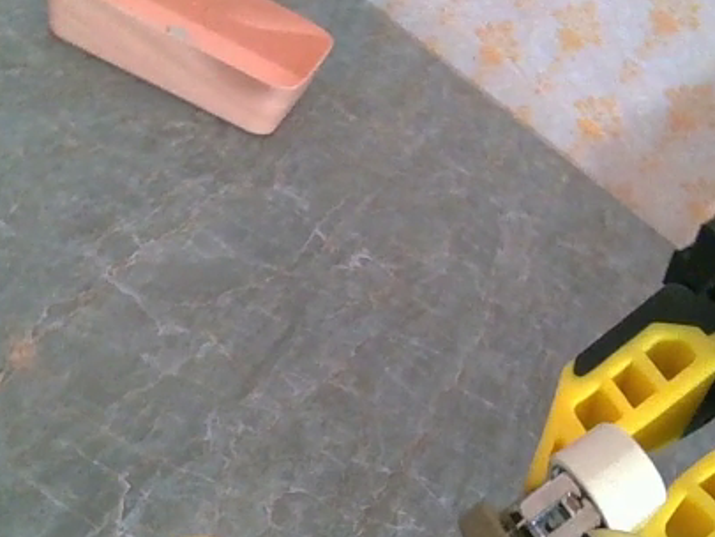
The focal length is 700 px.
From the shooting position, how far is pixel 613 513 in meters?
0.139

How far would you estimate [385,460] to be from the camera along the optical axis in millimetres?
331

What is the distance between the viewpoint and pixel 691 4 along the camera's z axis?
0.650 meters

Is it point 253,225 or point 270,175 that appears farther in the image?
point 270,175

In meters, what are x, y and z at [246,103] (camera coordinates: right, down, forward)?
(-0.075, -0.111, 0.483)

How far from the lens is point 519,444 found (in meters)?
0.375

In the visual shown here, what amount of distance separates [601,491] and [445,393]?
0.800 feet

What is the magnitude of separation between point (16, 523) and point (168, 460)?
0.060m

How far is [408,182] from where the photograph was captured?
0.538m

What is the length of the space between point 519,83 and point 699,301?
63.9 cm

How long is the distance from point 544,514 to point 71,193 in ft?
1.045

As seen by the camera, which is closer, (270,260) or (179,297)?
(179,297)

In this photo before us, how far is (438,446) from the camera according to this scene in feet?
1.151

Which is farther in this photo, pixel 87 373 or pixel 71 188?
pixel 71 188

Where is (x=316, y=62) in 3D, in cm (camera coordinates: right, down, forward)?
(-3.0, -15.6, 54.3)

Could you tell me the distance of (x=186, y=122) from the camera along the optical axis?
0.479m

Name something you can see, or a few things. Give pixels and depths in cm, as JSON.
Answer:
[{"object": "tray", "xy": [172, 57], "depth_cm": 47.5}, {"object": "stapler", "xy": [597, 488], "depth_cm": 14.0}]

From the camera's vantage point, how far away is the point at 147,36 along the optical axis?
47.0 cm
